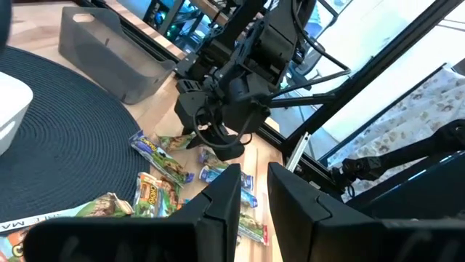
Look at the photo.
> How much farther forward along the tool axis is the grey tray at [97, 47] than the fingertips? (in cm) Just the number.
35.4
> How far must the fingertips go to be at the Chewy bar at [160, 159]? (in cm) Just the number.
32.9
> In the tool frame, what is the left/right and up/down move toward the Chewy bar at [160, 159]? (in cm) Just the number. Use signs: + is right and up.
[-13.8, -12.7]
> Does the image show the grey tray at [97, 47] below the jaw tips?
No.
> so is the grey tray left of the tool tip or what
Yes.
